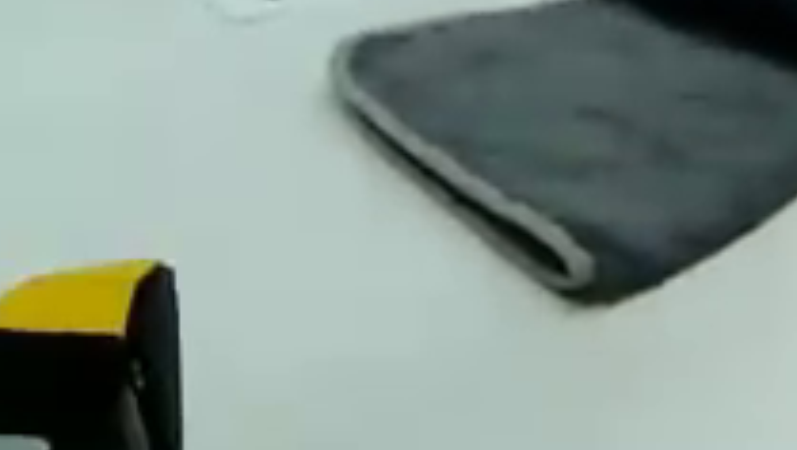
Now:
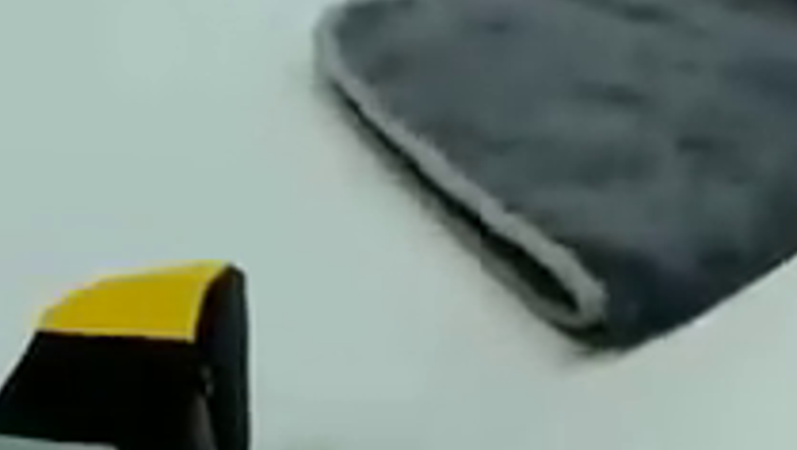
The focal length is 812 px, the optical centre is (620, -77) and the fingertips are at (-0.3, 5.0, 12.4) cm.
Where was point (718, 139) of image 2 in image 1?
[684, 145]
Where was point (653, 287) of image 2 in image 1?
[634, 257]
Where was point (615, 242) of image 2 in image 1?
[601, 222]
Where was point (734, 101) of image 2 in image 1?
[695, 117]
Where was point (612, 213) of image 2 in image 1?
[598, 200]
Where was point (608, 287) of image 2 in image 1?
[595, 257]
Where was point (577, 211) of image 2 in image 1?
[569, 199]
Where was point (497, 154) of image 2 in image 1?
[498, 157]
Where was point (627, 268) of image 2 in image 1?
[611, 242]
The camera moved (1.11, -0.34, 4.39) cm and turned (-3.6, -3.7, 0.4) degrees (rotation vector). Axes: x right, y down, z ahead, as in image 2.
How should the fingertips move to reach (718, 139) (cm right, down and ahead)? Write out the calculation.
Match in image 1: (684, 145)
Lens distortion: small
With the camera's turn undone = (684, 145) rotated by (3.6, 3.7, -0.4) degrees = (737, 92)
Disparity in y = 92 - 139 = -47 px
Pixels from centre = 92 - (-77) = 169 px
Depth = (focal length * move down - pixels from centre * move ahead) / disparity = (812 * (-0.34) - 169 * 4.39) / (-47) = (-276.08 - 741.91) / (-47) = -1017.99 / (-47) = 21.7 cm
Right of the camera ≈ 2.7 cm
Down from the camera ≈ 5.9 cm
From the fingertips = (right, down, depth) - fingertips = (2.7, 5.9, 21.7) - (-0.3, 5.0, 12.4) = (3.0, 0.9, 9.3) cm
Would the fingertips close on that exact spot? no
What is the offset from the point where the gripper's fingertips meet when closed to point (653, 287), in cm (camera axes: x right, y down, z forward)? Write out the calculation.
Match in image 1: (634, 257)
Lens distortion: significant, but it mostly cancels in the depth
With the camera's turn undone = (634, 257) rotated by (3.6, 3.7, -0.4) degrees = (688, 199)
Disparity in y = 199 - 287 = -88 px
Pixels from centre = 199 - (-77) = 276 px
Depth = (focal length * move down - pixels from centre * move ahead) / disparity = (812 * (-0.34) - 276 * 4.39) / (-88) = (-276.08 - 1211.64) / (-88) = -1487.72 / (-88) = 16.9 cm
Right of the camera ≈ 0.8 cm
Down from the camera ≈ 8.2 cm
From the fingertips = (right, down, depth) - fingertips = (0.8, 8.2, 16.9) - (-0.3, 5.0, 12.4) = (1.1, 3.2, 4.5) cm
Would the fingertips close on that exact spot? no
